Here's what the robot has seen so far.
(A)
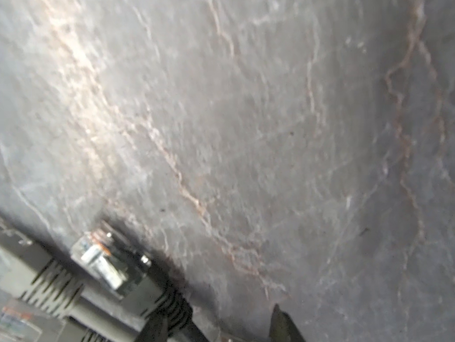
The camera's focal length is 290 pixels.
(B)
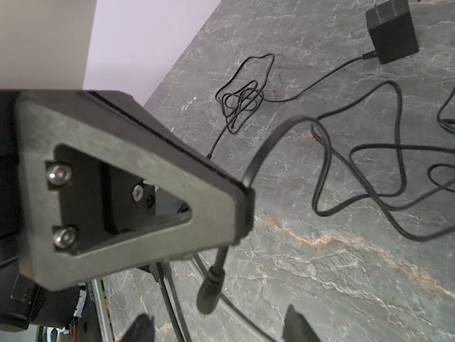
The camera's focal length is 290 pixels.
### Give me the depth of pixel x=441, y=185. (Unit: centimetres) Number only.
23.4

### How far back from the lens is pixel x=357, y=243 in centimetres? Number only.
25.3

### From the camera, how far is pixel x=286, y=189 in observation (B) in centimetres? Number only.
31.9

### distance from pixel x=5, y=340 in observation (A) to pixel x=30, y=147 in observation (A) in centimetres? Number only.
6.5

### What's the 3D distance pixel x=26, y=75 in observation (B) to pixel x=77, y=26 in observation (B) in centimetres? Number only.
2.7

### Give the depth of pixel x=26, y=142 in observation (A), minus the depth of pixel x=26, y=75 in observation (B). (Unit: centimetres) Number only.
-2.9

